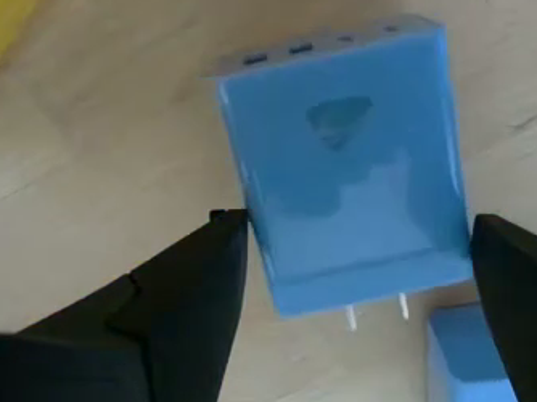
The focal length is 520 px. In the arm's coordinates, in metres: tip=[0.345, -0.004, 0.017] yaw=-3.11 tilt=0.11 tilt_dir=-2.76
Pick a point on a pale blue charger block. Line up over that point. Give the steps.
Pale blue charger block: pixel (346, 177)
Where the gripper would land: (358, 234)
Gap right in the picture ≈ -0.003 m
Gap up in the picture ≈ 0.013 m
Picture right, in the arm's axes = (cos(yaw), sin(yaw)) = (cos(-3.11), sin(-3.11)) = (-1.000, -0.032)
Picture up, in the arm's axes = (-sin(yaw), cos(yaw)) = (0.032, -1.000)
Move = gap right × picture right + gap up × picture up = -0.003 × (-1.000, -0.032) + 0.013 × (0.032, -1.000) = (0.003, -0.013) m
Target = tip + move = (0.345, -0.004) + (0.003, -0.013) = (0.348, -0.017) m
Length of the move = √(0.003² + (-0.013)²) = 0.013 m
Lined up before moving (within 0.02 m)? 0.013 < 0.02, so yes
